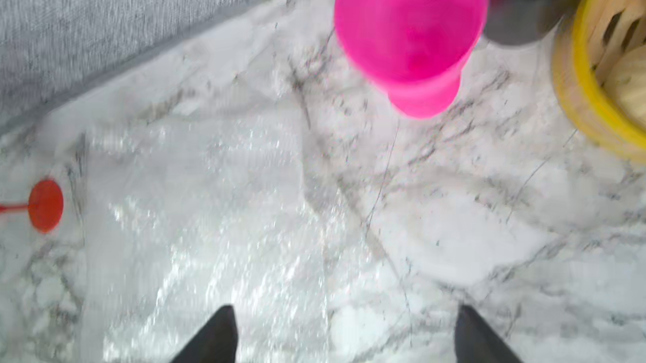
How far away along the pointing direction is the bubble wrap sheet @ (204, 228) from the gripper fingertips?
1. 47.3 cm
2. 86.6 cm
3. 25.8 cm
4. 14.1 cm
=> 3.
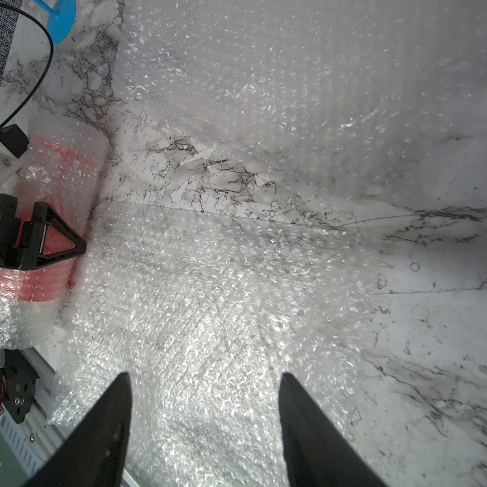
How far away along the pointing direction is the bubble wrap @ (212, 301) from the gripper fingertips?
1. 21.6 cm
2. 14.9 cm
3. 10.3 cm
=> 2.
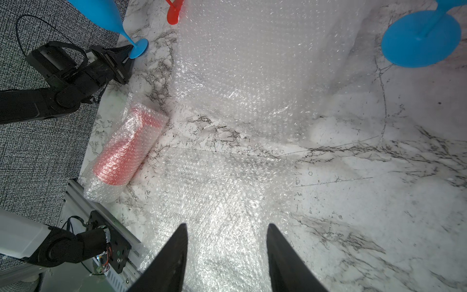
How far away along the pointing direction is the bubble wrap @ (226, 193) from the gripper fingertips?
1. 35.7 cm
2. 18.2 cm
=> 2.
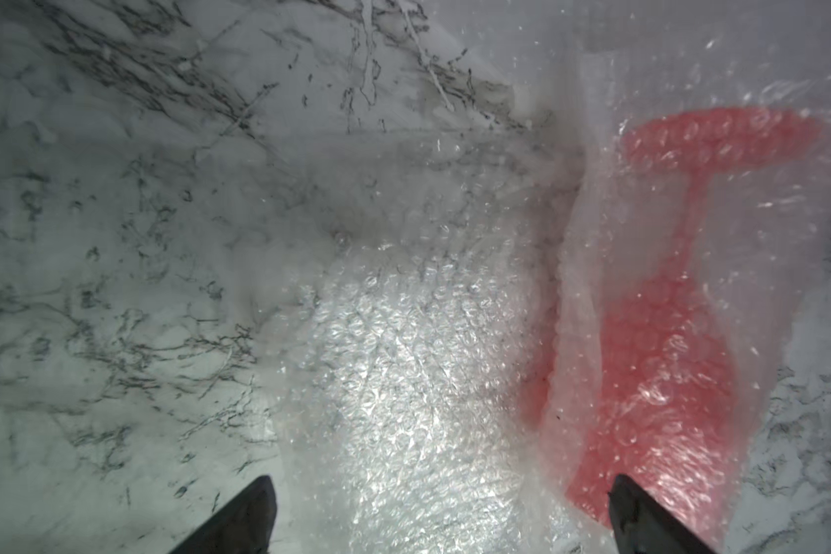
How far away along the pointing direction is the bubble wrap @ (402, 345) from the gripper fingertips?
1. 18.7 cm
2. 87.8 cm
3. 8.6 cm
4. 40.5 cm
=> 3.
